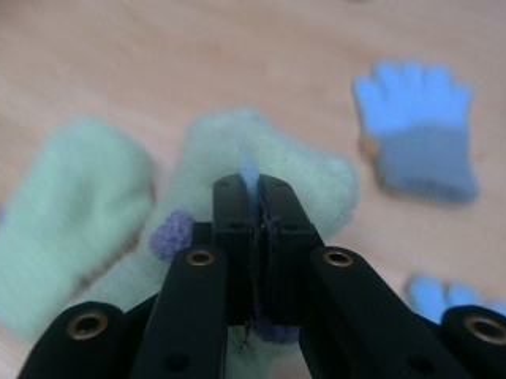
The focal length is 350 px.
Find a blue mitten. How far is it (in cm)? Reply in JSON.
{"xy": [413, 105], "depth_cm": 25.2}
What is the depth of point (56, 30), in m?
0.28
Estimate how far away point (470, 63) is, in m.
0.30
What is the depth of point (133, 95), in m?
0.25
